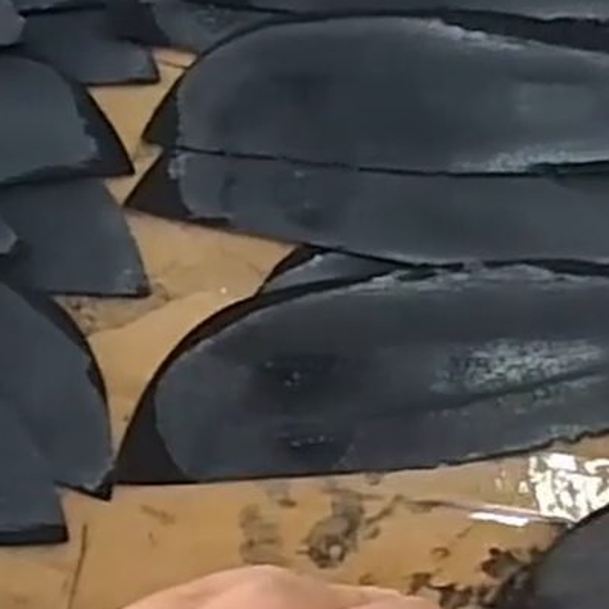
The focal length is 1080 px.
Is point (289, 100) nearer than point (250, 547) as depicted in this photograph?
No

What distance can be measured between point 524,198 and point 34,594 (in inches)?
6.19

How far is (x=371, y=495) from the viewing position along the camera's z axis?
0.263 m

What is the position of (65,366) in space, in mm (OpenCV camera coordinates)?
(-60, 15, 265)

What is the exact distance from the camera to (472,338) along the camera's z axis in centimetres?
27.4

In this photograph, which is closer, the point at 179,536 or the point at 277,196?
the point at 179,536

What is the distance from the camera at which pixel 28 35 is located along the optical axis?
0.291 metres

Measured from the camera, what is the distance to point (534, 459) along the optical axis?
268 mm

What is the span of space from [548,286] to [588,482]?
49mm

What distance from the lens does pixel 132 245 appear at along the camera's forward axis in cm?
27.7

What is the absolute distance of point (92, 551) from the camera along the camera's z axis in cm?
25.4

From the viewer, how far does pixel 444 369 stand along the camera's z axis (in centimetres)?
27.1

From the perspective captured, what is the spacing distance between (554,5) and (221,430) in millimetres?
150

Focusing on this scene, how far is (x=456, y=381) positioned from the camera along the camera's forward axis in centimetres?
27.0

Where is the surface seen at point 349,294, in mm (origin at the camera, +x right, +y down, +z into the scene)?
(11, -3, 275)

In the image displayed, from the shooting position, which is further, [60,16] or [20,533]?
[60,16]

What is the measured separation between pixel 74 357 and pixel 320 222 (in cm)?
7.2

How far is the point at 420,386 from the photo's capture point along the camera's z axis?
27.0cm

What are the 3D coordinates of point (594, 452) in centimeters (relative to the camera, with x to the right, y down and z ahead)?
(6.9, 3.5, 26.9)

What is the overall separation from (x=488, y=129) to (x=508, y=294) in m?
0.045

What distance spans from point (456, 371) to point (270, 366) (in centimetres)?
4.6
